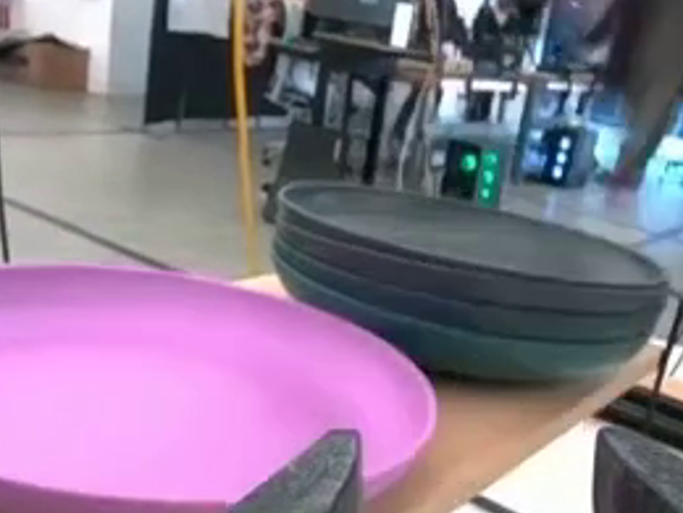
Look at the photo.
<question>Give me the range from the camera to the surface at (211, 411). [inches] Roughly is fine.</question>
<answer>I'd estimate 13 inches.</answer>
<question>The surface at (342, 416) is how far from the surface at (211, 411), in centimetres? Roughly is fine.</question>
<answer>Roughly 5 centimetres.</answer>
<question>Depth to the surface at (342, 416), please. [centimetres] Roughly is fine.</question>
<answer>33 centimetres from the camera.</answer>
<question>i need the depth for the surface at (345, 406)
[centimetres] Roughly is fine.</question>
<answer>Its depth is about 33 centimetres.</answer>
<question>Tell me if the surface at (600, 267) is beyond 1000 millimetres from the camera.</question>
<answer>No</answer>
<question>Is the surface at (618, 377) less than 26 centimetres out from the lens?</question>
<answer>No</answer>
